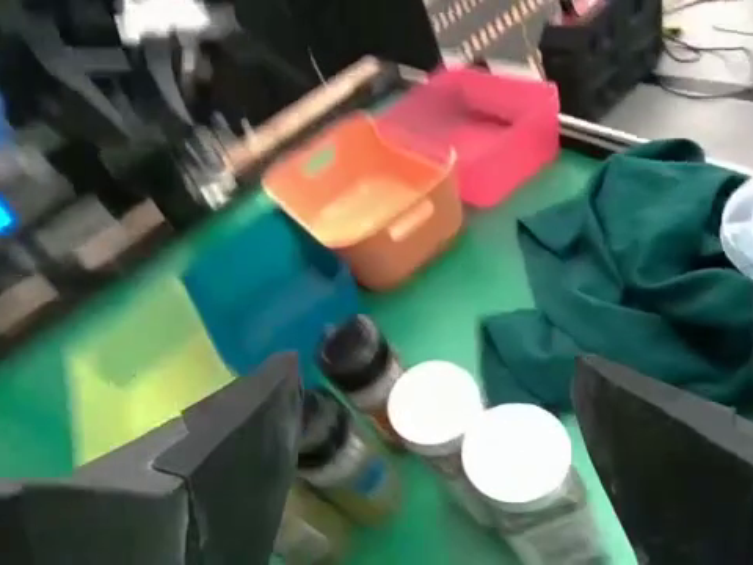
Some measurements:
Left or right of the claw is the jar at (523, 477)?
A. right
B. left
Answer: A
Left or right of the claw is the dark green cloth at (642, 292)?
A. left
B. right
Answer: B
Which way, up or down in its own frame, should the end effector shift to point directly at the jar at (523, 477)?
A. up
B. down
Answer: B
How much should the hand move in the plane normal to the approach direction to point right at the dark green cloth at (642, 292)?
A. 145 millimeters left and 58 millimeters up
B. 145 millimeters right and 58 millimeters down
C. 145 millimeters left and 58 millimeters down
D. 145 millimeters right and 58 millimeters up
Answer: B
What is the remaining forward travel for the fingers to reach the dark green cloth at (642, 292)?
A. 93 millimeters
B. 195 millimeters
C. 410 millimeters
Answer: B
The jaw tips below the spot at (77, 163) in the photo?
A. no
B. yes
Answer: B
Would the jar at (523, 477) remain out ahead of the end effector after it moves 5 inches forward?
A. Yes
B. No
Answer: B
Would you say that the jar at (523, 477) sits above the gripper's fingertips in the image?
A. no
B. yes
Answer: A
